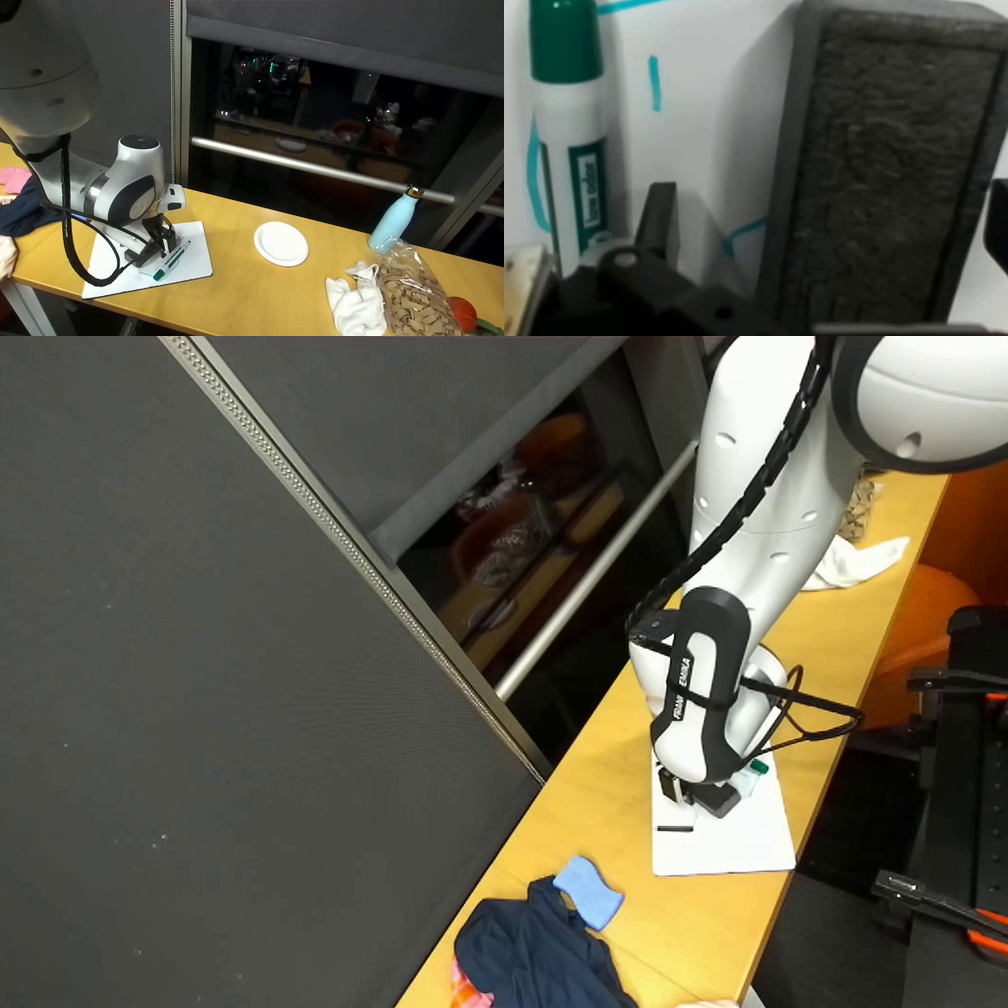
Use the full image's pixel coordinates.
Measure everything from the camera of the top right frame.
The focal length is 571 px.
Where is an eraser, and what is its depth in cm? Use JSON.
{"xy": [889, 164], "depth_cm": 13.7}
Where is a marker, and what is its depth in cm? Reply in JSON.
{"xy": [568, 101], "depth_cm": 14.2}
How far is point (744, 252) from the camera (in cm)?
18.5
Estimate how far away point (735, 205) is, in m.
0.179
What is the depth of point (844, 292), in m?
0.150
